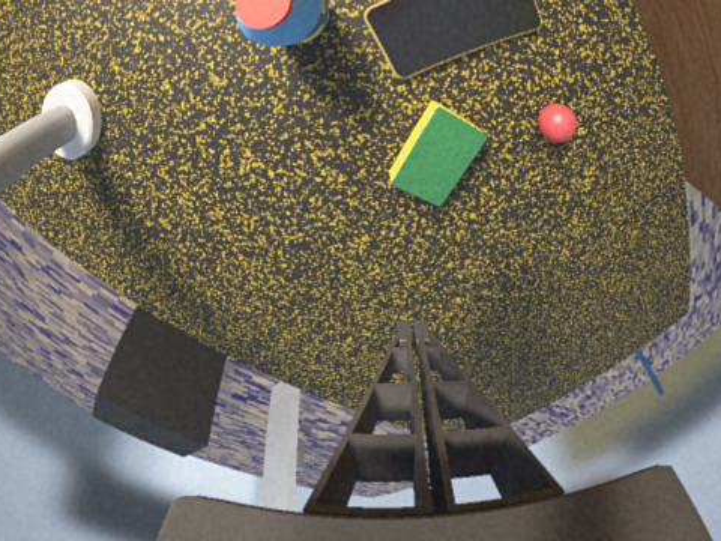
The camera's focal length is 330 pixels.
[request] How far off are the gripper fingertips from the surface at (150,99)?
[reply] 0.33 meters, roughly.
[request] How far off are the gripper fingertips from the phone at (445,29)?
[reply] 0.25 meters, roughly.
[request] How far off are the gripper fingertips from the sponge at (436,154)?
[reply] 0.19 meters, roughly.
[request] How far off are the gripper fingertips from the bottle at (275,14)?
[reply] 0.18 meters, roughly.
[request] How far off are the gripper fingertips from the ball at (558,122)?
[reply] 0.25 meters, roughly.
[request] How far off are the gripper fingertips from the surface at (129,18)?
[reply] 0.37 meters, roughly.
